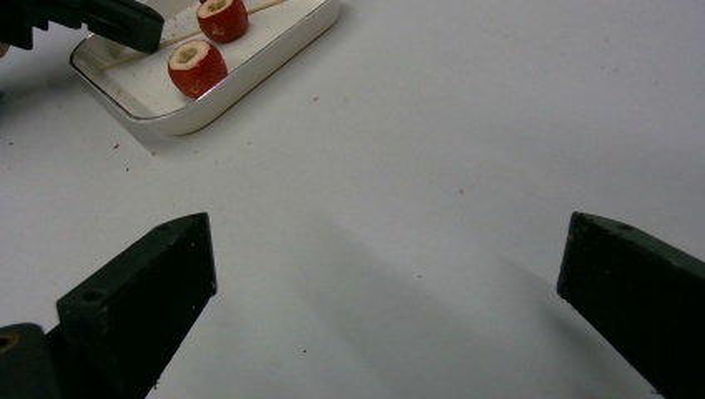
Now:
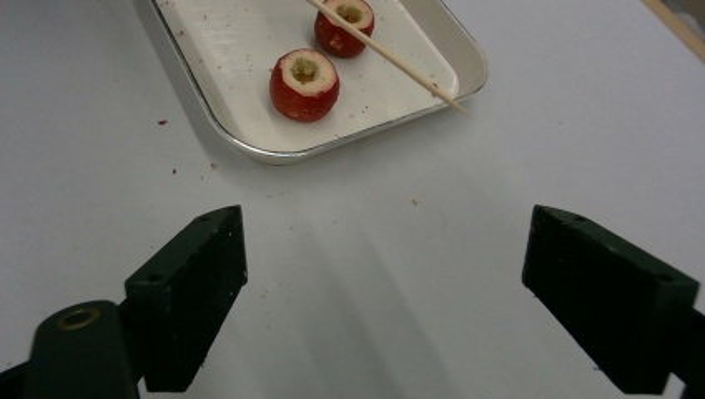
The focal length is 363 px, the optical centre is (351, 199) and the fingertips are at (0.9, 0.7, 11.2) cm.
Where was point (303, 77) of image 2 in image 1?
[187, 60]
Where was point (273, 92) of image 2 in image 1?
[174, 83]
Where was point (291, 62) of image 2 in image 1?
[176, 56]
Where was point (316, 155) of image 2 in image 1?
[226, 107]
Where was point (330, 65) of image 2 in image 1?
[203, 41]
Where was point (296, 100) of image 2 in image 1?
[186, 77]
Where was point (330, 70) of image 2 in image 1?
[205, 45]
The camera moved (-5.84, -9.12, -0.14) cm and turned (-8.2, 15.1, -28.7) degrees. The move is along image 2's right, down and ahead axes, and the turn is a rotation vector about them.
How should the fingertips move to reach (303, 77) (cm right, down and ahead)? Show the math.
Same point in image 1: (187, 60)
Lens distortion: small
With the camera's turn undone = (187, 60) rotated by (8.2, -15.1, 28.7) degrees = (166, -135)
Shift in y = -135 − 77 = -212 px
Pixels from centre = -135 − 199 = -334 px
Depth = (focal length × move down − pixels from centre × move ahead) ÷ shift = (363 × (-9.12) − (-334) × (-0.14)) ÷ (-212) = (-3310.56 − 46.76) ÷ (-212) = -3357.32 ÷ (-212) = 15.8 cm
Right of the camera = (x − centre x) × depth ÷ focal length = (303 − 351) × 15.8 ÷ 363 = -2.1 cm
Down from the camera = (y − centre y) × depth ÷ focal length = (77 − 199) × 15.8 ÷ 363 = -5.3 cm
From the fingertips = (right, down, depth) − fingertips = (-2.1, -5.3, 15.8) − (0.9, 0.7, 11.2) = (-3.0, -6.0, 4.6) cm
Would closing now pinch that exact spot? no
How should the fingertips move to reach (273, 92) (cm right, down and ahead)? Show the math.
Same point in image 1: (174, 83)
Lens distortion: small
With the camera's turn undone = (174, 83) rotated by (8.2, -15.1, 28.7) degrees = (137, -120)
Shift in y = -120 − 92 = -212 px
Pixels from centre = -120 − 199 = -319 px
Depth = (focal length × move down − pixels from centre × move ahead) ÷ shift = (363 × (-9.12) − (-319) × (-0.14)) ÷ (-212) = (-3310.56 − 44.66) ÷ (-212) = -3355.22 ÷ (-212) = 15.8 cm
Right of the camera = (x − centre x) × depth ÷ focal length = (273 − 351) × 15.8 ÷ 363 = -3.4 cm
Down from the camera = (y − centre y) × depth ÷ focal length = (92 − 199) × 15.8 ÷ 363 = -4.7 cm
From the fingertips = (right, down, depth) − fingertips = (-3.4, -4.7, 15.8) − (0.9, 0.7, 11.2) = (-4.3, -5.4, 4.6) cm
Would closing now pinch that exact spot? no
